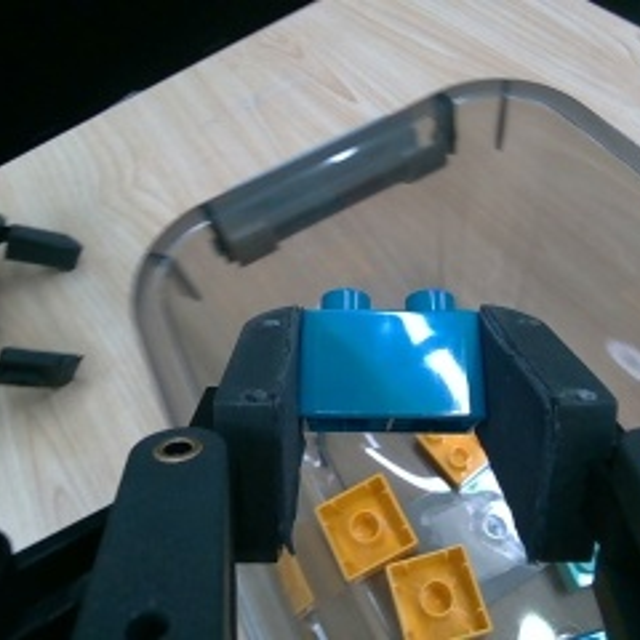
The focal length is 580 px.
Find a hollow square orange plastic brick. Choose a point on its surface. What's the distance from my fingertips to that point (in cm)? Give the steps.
Where the fingertips would meet: pixel (388, 353), depth ≈ 11.2 cm
Hollow square orange plastic brick: pixel (361, 518), depth ≈ 23.8 cm
Forward = object depth - fingertip depth = 23.8 - 11.2 = 12.6 cm
Right of the fingertips ≈ -0.1 cm
Down from the fingertips ≈ 7.5 cm
Distance = √(forward² + right² + down²) = √(12.6² + (-0.1)² + 7.5²) = 14.7 cm
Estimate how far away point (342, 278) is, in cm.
24.7
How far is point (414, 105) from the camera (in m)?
0.208
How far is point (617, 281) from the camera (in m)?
0.212
